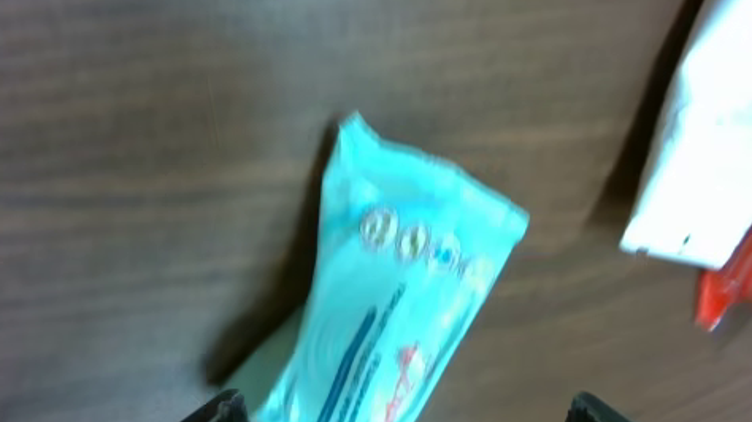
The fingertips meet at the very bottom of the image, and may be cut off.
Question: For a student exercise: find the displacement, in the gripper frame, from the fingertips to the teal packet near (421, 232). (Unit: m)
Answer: Right: 0.005m, then up: 0.000m, then forward: 0.082m

